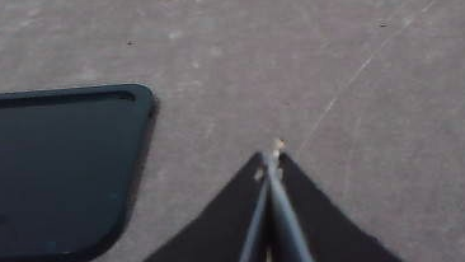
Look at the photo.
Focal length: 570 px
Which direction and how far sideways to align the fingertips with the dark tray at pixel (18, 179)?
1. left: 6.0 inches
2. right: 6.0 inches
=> 1
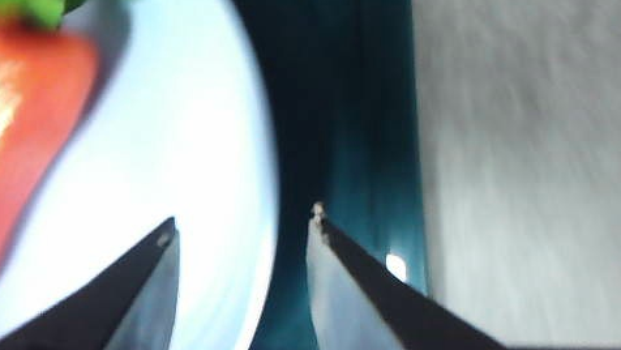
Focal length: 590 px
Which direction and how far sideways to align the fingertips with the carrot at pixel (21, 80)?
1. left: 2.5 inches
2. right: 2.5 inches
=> 1
